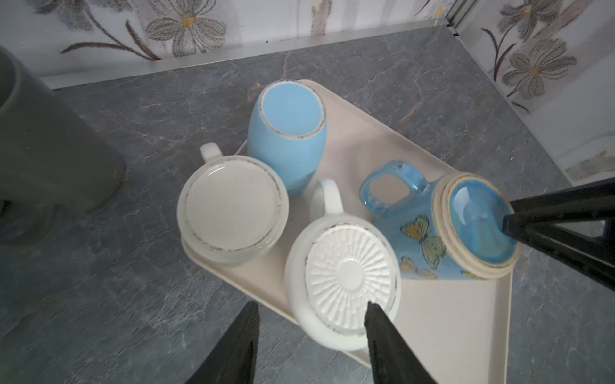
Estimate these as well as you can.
> The butterfly mug is fixed in place. Closer to the camera or farther from it: which way does the beige tray at (453, 316) have to go to reach it? Return JSON.
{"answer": "closer"}
> As the picture shows it, must the butterfly mug be moved right or left so that it lines up with the unmoving gripper? Return JSON.
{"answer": "left"}
> Tell me: left or right, which way does the beige tray at (453, 316) have to move in this photo to be in line with the gripper? Return JSON.
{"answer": "left"}
> Picture-wise, does getting the beige tray at (453, 316) to the butterfly mug require moving it down or up? Return JSON.
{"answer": "up"}
